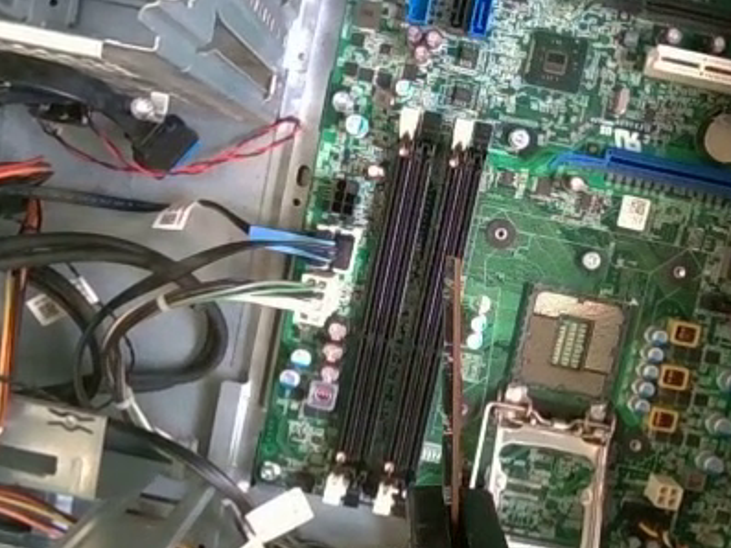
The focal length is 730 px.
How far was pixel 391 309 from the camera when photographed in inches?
11.65

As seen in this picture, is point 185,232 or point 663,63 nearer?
point 663,63

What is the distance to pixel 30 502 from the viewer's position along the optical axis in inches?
11.93

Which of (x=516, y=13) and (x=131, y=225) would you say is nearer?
(x=516, y=13)

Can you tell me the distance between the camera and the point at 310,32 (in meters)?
0.30

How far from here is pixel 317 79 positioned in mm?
305

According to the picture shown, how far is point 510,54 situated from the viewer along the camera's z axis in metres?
0.29

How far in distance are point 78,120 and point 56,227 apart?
57 millimetres

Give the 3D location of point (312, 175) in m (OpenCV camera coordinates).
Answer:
(-0.022, -0.040, 0.300)

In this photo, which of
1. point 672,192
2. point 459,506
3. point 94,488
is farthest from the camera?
point 672,192

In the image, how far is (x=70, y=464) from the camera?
0.881 feet

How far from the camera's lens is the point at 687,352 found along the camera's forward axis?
29.5cm

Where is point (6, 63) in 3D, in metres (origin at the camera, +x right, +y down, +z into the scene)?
(-0.103, -0.060, 0.213)

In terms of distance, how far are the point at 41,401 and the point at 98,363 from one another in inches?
1.02

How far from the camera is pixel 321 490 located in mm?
302

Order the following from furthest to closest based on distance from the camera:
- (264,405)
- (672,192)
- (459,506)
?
(264,405)
(672,192)
(459,506)

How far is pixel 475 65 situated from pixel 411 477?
169 millimetres

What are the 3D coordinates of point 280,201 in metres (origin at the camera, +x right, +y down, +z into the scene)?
(-0.036, -0.031, 0.311)

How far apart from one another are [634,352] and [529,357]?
44mm

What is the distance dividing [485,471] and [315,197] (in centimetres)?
13.2

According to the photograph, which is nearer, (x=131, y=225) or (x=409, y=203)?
(x=409, y=203)

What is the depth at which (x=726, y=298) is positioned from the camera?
0.29m

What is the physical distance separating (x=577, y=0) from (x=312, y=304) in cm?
15.9
